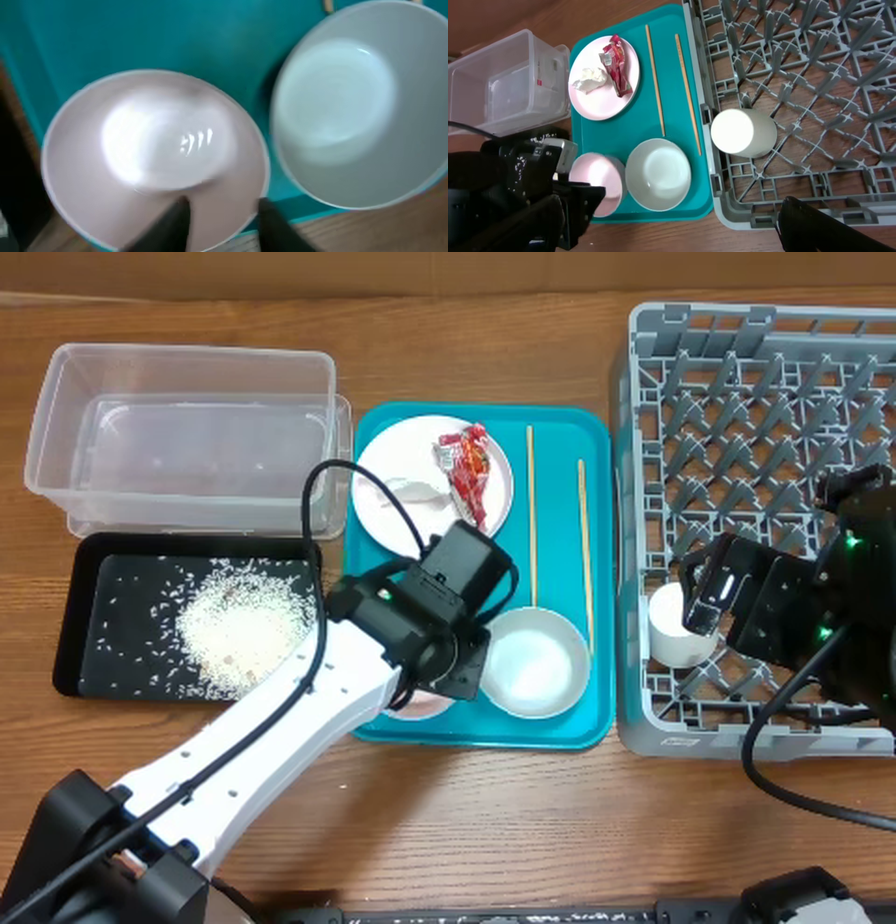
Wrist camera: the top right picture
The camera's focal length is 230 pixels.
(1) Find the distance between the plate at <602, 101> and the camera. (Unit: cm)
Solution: Roughly 49 cm.
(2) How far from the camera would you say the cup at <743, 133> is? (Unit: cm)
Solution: I'd say 28 cm.
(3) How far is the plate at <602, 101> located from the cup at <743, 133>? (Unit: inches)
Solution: 13 in
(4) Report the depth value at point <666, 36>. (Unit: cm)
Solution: Roughly 46 cm from the viewpoint.
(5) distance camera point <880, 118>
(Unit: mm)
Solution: About 284 mm.
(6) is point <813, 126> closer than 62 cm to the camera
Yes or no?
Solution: Yes
